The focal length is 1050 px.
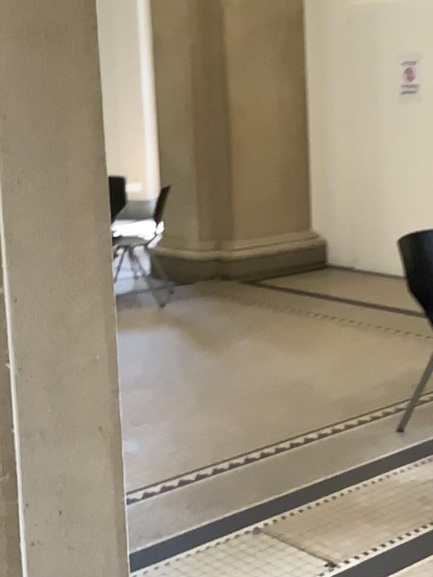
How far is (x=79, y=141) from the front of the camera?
6.09 feet

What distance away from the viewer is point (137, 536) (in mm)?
3511

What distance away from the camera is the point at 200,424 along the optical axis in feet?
15.0

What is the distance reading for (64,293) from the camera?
1907 mm

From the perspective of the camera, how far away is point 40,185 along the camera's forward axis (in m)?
1.87

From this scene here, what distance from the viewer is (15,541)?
1807mm

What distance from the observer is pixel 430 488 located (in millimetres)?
3756
